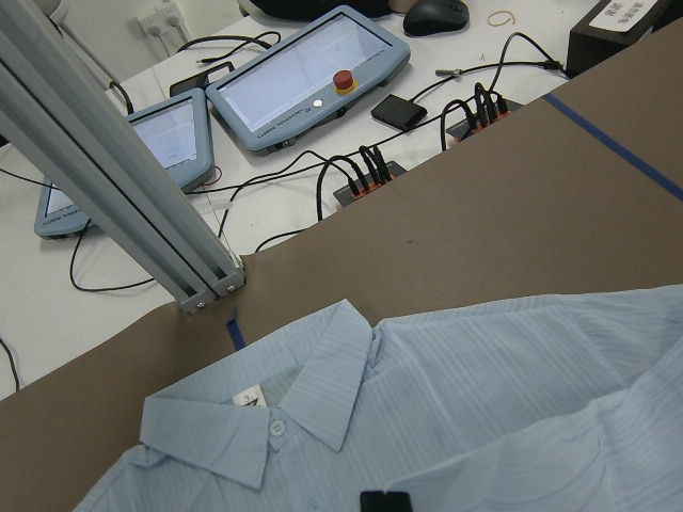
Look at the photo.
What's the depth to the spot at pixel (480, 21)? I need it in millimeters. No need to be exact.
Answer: 804
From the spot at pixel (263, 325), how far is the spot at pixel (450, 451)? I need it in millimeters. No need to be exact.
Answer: 198
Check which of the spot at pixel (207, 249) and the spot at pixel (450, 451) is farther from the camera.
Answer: spot at pixel (207, 249)
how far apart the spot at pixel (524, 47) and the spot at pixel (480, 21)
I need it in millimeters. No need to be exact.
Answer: 103
